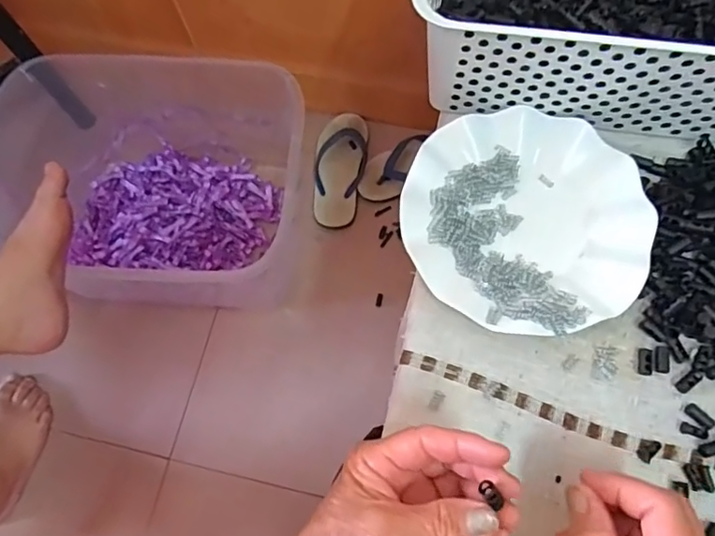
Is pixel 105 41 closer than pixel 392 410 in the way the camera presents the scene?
No

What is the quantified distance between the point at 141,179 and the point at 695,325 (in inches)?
34.94

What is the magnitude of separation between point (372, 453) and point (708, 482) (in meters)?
0.230

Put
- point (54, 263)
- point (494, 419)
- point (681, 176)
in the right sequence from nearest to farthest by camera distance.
point (494, 419), point (681, 176), point (54, 263)

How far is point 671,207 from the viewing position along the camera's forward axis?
403 mm

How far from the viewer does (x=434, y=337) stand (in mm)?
393

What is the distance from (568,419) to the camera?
14.53 inches

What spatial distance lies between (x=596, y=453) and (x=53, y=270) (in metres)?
0.606

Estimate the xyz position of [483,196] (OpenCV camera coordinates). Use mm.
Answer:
(101, -57, 422)

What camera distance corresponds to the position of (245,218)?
95.3 cm

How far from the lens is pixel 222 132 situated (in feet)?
3.432

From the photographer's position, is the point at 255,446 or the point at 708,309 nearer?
the point at 708,309

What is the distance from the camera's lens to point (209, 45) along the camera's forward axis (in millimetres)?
924

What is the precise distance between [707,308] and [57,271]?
0.667 metres

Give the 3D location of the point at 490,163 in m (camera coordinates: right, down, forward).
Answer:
(0.108, -0.085, 0.427)

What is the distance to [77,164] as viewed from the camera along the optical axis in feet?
3.749

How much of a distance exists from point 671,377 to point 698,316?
0.156 ft

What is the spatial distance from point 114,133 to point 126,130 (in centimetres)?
2.2

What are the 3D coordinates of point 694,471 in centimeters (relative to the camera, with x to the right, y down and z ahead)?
(22.4, 13.5, 35.0)

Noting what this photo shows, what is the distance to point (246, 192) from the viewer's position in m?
0.968

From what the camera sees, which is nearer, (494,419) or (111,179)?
(494,419)

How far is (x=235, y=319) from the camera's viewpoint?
911mm

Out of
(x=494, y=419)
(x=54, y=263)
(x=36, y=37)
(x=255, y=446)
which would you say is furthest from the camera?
(x=36, y=37)
